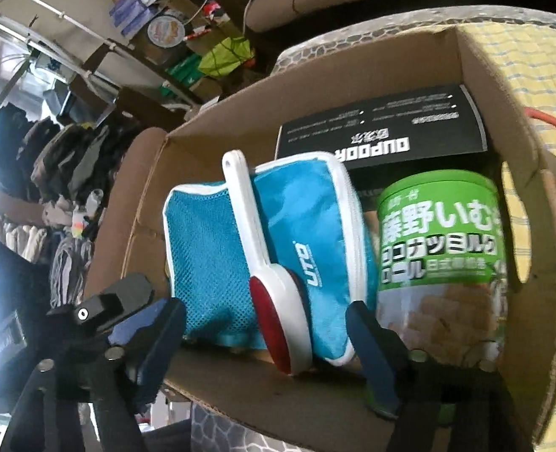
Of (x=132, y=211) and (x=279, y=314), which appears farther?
(x=132, y=211)

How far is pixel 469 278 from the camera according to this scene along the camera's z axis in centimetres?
10.8

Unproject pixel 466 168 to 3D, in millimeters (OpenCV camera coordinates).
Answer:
(135, -41, 147)

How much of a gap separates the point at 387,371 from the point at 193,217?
9.71 inches

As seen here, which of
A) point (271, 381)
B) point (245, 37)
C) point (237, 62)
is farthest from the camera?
point (237, 62)

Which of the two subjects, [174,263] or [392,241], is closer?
[392,241]

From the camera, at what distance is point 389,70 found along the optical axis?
0.171 m

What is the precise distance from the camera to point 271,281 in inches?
7.67

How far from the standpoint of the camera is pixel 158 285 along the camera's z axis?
0.268 m

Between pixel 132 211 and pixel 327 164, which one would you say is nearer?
pixel 327 164

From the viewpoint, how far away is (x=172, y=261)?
26.9 centimetres

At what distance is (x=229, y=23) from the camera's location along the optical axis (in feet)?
2.952

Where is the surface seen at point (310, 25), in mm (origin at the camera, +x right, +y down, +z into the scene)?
(136, -780, 786)

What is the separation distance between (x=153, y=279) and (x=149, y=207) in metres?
0.083

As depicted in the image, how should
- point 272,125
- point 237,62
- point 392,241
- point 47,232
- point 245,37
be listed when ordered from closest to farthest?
point 392,241 → point 272,125 → point 47,232 → point 245,37 → point 237,62

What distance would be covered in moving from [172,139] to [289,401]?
305mm

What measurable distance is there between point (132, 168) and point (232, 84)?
32.85 inches

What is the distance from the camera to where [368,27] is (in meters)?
0.370

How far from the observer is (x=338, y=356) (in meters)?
0.184

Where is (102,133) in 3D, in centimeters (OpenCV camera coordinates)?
(-60.7, -32.6, 71.4)

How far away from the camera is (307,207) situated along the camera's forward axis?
0.181m

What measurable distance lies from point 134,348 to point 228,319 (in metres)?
0.194

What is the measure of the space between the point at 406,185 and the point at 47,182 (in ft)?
3.321
